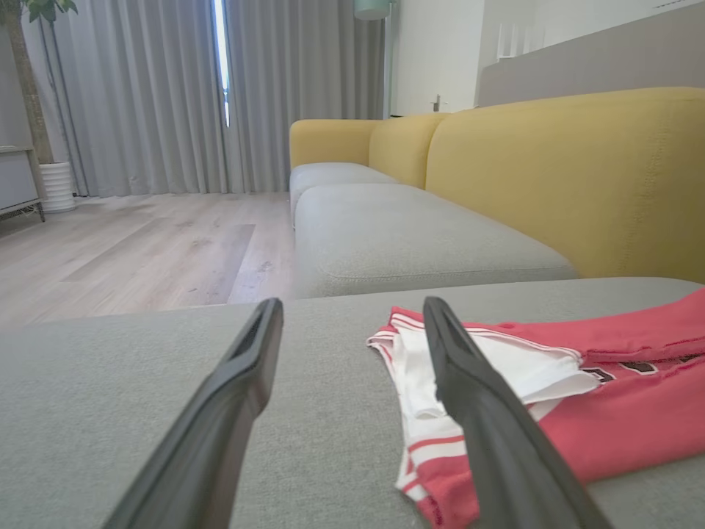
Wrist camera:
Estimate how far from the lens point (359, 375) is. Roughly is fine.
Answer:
Approximately 11 inches
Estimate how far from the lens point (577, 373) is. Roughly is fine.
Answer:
Approximately 10 inches
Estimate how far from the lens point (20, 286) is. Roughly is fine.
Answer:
Approximately 55 inches
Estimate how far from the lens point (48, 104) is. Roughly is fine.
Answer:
Approximately 119 inches
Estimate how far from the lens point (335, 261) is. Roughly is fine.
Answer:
Approximately 27 inches
